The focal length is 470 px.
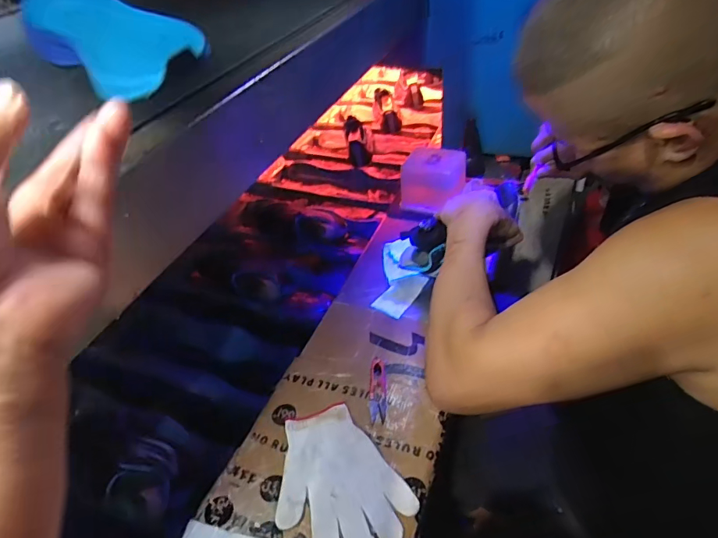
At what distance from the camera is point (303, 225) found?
3.292 feet

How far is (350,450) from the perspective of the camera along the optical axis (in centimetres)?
59.4

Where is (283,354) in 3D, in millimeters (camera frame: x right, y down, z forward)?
(-124, 140, 769)

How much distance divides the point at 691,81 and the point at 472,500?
67.7cm

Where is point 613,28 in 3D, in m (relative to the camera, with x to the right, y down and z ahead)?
(0.190, -0.180, 0.350)

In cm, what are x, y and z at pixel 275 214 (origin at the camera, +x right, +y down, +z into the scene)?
(-20.7, -13.5, 116.4)

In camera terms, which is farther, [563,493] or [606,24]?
[563,493]

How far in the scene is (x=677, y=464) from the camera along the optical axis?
25.53 inches

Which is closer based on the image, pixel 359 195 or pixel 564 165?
pixel 564 165

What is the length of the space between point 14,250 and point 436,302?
0.423 metres

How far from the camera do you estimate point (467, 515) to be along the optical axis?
77.8 cm

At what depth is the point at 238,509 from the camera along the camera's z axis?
22.05 inches

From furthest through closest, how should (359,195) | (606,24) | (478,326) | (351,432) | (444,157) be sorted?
(359,195) > (444,157) > (351,432) > (478,326) > (606,24)

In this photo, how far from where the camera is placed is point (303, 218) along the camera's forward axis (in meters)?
1.001

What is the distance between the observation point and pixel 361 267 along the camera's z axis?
2.922ft

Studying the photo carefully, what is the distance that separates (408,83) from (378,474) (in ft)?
3.990

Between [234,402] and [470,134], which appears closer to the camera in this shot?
[234,402]

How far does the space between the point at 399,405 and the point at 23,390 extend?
1.741 feet

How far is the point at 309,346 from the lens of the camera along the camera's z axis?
0.748 meters

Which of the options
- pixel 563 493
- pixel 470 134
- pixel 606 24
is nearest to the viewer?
pixel 606 24

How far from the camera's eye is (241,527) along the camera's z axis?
54.5 cm

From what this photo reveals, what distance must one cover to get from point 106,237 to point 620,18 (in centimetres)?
37.9

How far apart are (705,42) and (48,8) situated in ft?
1.773
